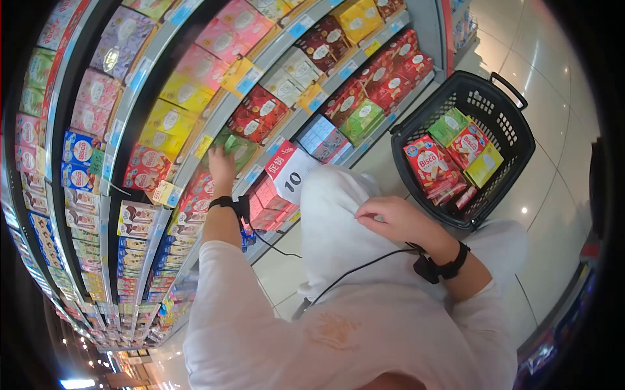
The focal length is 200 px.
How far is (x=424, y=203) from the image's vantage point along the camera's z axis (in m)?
0.48

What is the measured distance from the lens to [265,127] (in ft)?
2.18

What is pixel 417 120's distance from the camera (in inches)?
20.77

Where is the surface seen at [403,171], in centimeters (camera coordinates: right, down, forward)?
(30.3, -5.7, 53.6)

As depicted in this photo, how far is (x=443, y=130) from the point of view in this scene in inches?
21.89

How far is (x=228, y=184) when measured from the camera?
540mm

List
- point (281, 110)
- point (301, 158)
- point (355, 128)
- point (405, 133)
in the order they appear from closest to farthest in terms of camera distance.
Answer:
1. point (405, 133)
2. point (281, 110)
3. point (301, 158)
4. point (355, 128)

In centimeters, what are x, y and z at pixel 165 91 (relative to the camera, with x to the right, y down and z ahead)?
(-36.0, -26.6, 39.3)

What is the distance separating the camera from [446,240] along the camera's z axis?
267mm

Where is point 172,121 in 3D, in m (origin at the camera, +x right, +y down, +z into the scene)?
(-0.368, -0.199, 0.463)

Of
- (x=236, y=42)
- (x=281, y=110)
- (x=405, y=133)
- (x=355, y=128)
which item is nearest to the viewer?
(x=236, y=42)

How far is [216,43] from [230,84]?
5.09 inches

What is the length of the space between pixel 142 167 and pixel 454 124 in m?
1.11

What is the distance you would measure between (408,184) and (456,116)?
1.193ft

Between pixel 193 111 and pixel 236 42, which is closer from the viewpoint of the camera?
pixel 236 42

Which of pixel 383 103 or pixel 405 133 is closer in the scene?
pixel 405 133

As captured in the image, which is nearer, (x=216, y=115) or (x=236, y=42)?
(x=236, y=42)

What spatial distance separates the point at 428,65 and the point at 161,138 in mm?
1155

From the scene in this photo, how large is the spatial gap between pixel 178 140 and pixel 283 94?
1.211ft

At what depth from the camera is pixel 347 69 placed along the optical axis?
0.61m

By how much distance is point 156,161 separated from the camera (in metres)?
0.57

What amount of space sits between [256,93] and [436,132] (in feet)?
2.02

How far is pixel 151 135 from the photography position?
1.503 feet
